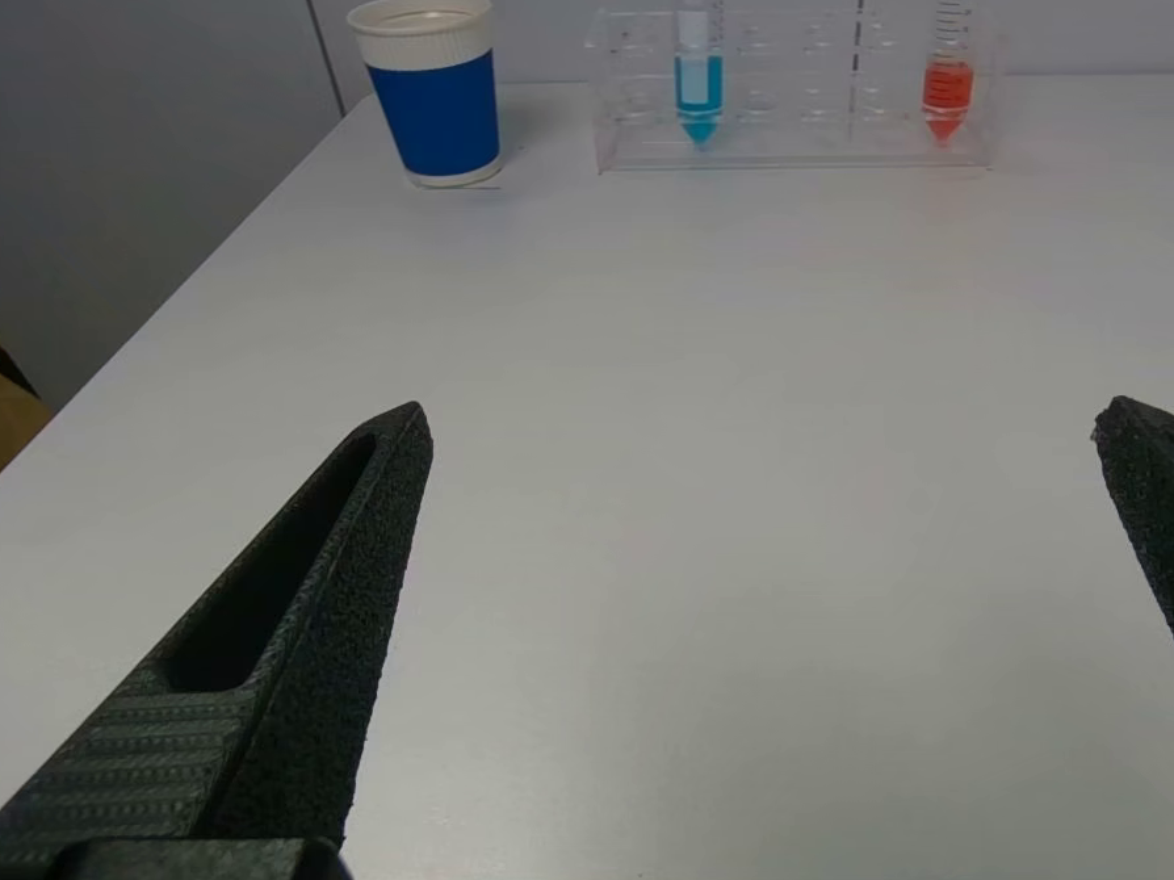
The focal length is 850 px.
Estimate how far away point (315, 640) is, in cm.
8.2
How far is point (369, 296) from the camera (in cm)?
42.0
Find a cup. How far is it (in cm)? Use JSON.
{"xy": [427, 32], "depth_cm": 44.4}
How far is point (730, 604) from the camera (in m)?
0.271
